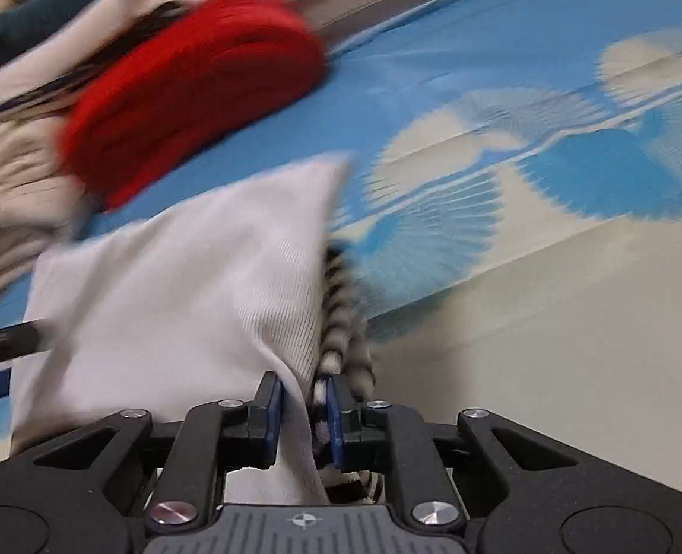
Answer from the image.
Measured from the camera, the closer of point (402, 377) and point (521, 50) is point (402, 377).
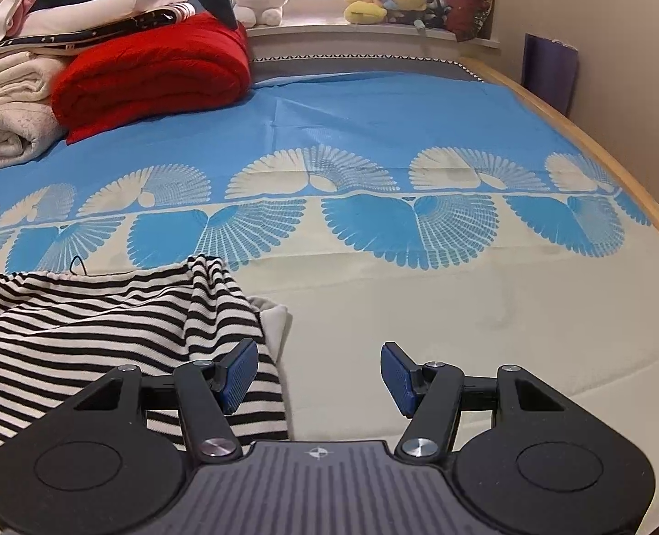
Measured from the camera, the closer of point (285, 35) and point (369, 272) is point (369, 272).
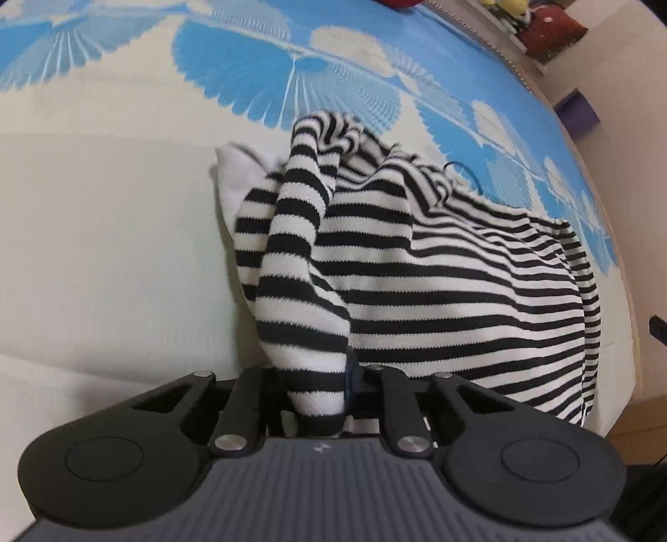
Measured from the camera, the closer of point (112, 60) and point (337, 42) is point (112, 60).
